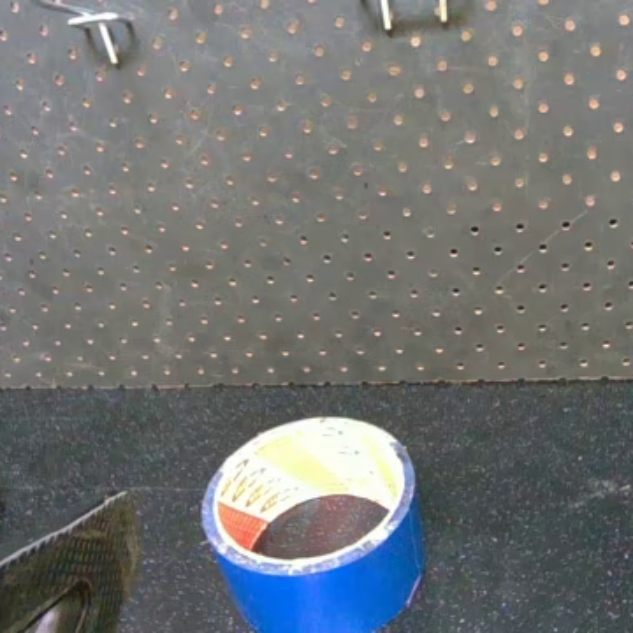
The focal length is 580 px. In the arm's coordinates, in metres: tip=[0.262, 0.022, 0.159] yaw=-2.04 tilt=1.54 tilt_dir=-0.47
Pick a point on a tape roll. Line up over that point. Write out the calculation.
Tape roll: pixel (313, 521)
Going straight down, the gripper lands: below the image
Error right in the image ≈ -0.062 m
Error up in the image ≈ 0.130 m
Image right, in the arm's axes = (cos(yaw), sin(yaw)) = (cos(-2.04), sin(-2.04)) = (-0.452, -0.892)
Image up, in the arm's axes = (-sin(yaw), cos(yaw)) = (0.892, -0.452)
Move = error right * image right + error up * image up = -0.062 * (-0.452, -0.892) + 0.130 * (0.892, -0.452) = (0.144, -0.003) m
New position = tip + move = (0.262, 0.022) + (0.144, -0.003) = (0.406, 0.019) m
Length of the move = sqrt(0.144^2 + (-0.003)^2) = 0.144 m
Lined up to begin with (within 0.02 m)? 0.144 >= 0.02, so no
